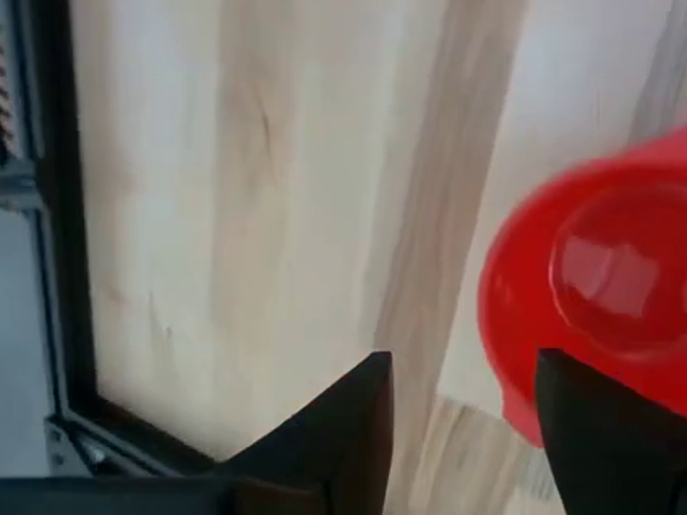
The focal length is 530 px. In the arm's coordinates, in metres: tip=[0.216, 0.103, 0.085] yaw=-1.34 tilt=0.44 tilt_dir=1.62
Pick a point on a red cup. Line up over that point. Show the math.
Red cup: pixel (652, 293)
Spot straight below the gripper: (546, 275)
Gap right in the picture ≈ 0.035 m
Gap up in the picture ≈ -0.003 m
Picture right, in the arm's axes = (cos(yaw), sin(yaw)) = (cos(-1.34), sin(-1.34)) = (0.229, -0.973)
Picture up, in the arm's axes = (-sin(yaw), cos(yaw)) = (0.973, 0.229)
Move = gap right · picture right + gap up · picture up = 0.035 · (0.229, -0.973) + (-0.003) · (0.973, 0.229) = (0.005, -0.035) m
Target = tip + move = (0.216, 0.103) + (0.005, -0.035) = (0.221, 0.068) m
Length of the move = √(0.005² + (-0.035)²) = 0.035 m
Lined up to begin with (within 0.02 m)? 0.035 ≥ 0.02, so no
